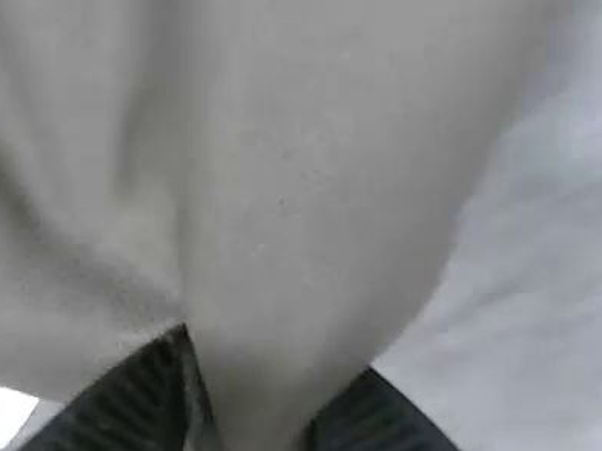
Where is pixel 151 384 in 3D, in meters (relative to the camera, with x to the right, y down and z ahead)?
(-0.023, 0.024, 0.107)

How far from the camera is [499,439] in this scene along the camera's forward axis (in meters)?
0.193

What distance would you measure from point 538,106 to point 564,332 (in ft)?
0.205

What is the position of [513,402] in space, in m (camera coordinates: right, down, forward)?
(0.058, 0.048, 0.189)

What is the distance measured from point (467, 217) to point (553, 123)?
0.028 metres

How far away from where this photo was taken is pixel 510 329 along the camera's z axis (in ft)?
0.589

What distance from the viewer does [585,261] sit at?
174 millimetres

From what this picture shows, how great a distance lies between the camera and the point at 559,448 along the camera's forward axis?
7.78 inches

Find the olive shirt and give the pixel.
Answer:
[248,158]

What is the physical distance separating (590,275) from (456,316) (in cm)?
3.5

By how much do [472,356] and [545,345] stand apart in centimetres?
2.0

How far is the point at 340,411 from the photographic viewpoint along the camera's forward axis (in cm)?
10.5

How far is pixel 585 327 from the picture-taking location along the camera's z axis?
18.2 cm

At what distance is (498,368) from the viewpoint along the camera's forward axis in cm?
18.4

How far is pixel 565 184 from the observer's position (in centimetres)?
16.5
